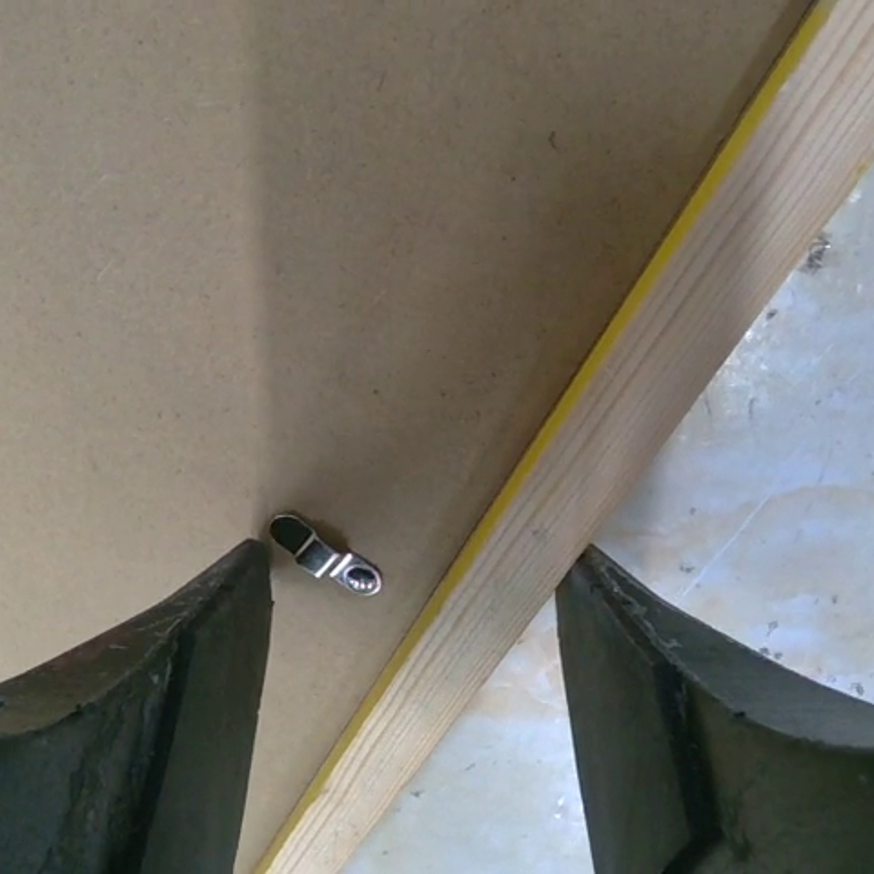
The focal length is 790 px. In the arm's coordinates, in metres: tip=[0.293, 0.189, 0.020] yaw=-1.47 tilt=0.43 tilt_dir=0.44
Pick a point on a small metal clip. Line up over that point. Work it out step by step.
Small metal clip: pixel (325, 563)
Going straight down, the gripper lands at: (415, 549)
Offset right in the picture ≈ -0.018 m
Offset up in the picture ≈ -0.004 m
Picture right, in the arm's axes = (cos(yaw), sin(yaw)) = (cos(-1.47), sin(-1.47)) = (0.101, -0.995)
Picture up, in the arm's axes = (-sin(yaw), cos(yaw)) = (0.995, 0.101)
Move = offset right × picture right + offset up × picture up = -0.018 × (0.101, -0.995) + (-0.004) × (0.995, 0.101) = (-0.006, 0.018) m
New position = tip + move = (0.293, 0.189) + (-0.006, 0.018) = (0.287, 0.207) m
Distance to move = √((-0.006)² + 0.018²) = 0.019 m
Lined up to begin with (within 0.02 m)? 0.019 < 0.02, so yes
